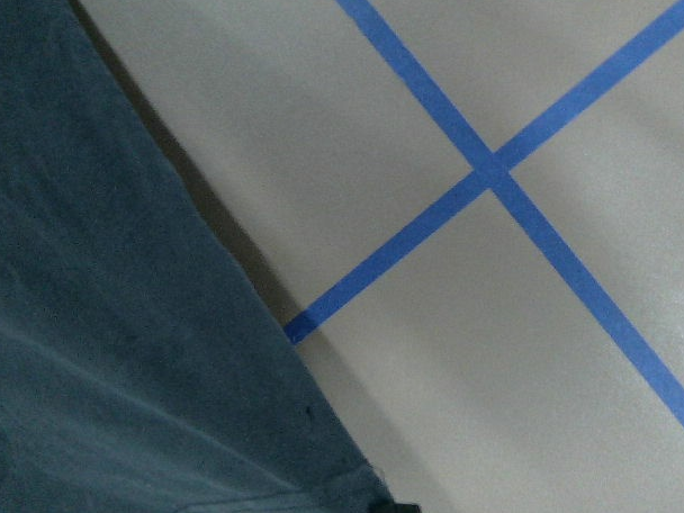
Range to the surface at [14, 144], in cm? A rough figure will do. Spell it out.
Twenty-two centimetres.

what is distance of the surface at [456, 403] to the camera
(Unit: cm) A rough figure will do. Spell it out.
Twenty-three centimetres.

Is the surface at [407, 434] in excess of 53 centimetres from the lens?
No.

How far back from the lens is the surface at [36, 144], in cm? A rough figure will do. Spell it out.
Twenty-two centimetres.

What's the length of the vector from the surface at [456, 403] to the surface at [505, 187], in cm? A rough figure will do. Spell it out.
Ten centimetres.

